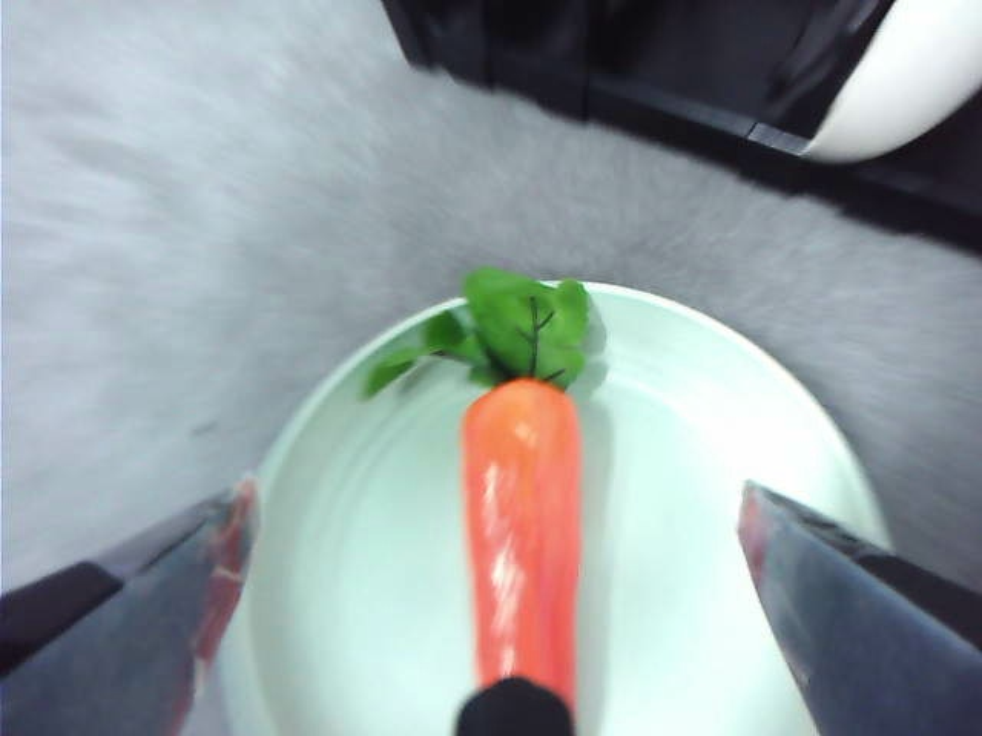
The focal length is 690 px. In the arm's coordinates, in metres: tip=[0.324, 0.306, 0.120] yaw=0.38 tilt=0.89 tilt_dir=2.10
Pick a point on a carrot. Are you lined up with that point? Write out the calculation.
Carrot: at (522, 537)
Going straight down, the gripper lands at: (547, 581)
Gap right in the picture ≈ -0.006 m
Gap up in the picture ≈ 0.011 m
Picture right, in the arm's axes = (cos(yaw), sin(yaw)) = (cos(0.38), sin(0.38)) = (0.929, 0.371)
Picture up, in the arm's axes = (-sin(yaw), cos(yaw)) = (-0.371, 0.929)
Move = gap right · picture right + gap up · picture up = -0.006 · (0.929, 0.371) + 0.011 · (-0.371, 0.929) = (-0.010, 0.008) m
Target = tip + move = (0.324, 0.306) + (-0.010, 0.008) = (0.314, 0.314) m
Distance to move = √((-0.010)² + 0.008²) = 0.013 m
Lined up (within 0.02 m)? 0.013 < 0.02, so yes
